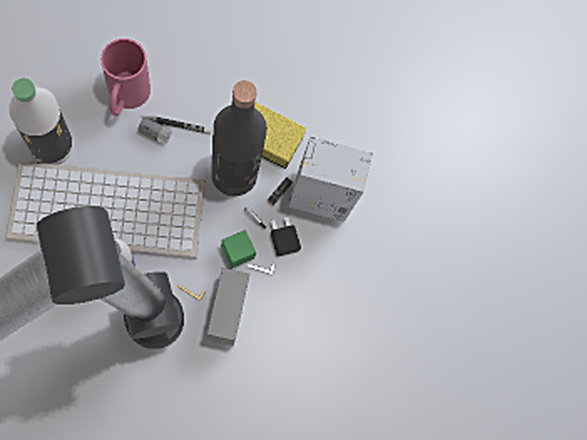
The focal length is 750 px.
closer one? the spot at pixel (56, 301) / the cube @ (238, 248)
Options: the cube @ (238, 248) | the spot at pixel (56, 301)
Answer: the spot at pixel (56, 301)
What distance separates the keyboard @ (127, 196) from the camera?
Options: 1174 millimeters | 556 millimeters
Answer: 1174 millimeters
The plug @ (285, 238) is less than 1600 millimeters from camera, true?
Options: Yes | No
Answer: Yes
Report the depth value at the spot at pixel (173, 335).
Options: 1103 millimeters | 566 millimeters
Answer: 1103 millimeters
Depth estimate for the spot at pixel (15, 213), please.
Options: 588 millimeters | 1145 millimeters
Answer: 1145 millimeters
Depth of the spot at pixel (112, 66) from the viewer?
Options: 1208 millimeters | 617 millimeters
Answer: 1208 millimeters
